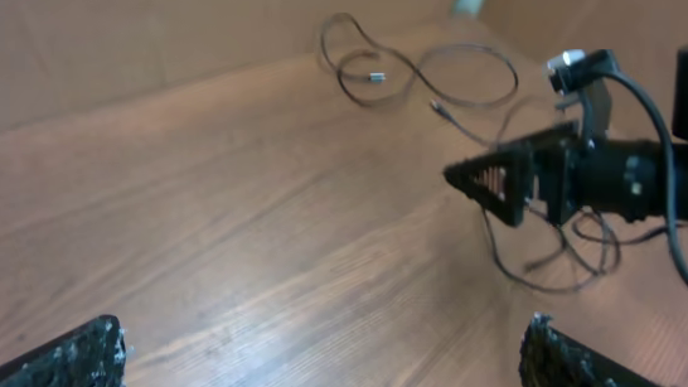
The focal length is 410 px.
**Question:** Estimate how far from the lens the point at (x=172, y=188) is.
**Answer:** 54.0 cm

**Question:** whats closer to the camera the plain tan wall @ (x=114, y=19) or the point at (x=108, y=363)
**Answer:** the point at (x=108, y=363)

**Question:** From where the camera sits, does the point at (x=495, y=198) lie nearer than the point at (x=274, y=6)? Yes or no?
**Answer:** yes

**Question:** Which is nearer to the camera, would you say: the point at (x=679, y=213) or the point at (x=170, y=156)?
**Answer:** the point at (x=679, y=213)

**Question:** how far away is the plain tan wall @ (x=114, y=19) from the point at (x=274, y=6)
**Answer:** 24.5 cm

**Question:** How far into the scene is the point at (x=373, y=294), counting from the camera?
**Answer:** 51.9 cm

